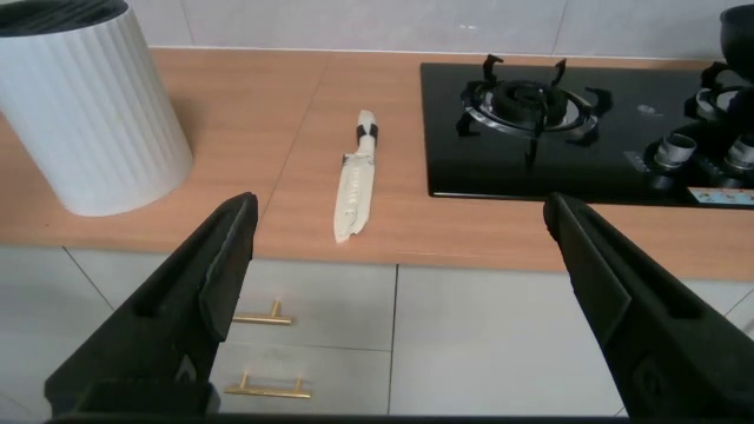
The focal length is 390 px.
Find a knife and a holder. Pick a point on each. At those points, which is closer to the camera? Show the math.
Knife: at (356, 183), depth ~ 45.8 cm
Holder: at (88, 112), depth ~ 36.2 cm
Comparison: 36.2 < 45.8
Answer: holder
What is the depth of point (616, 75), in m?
0.736
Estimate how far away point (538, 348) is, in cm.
54.3
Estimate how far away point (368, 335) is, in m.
0.536
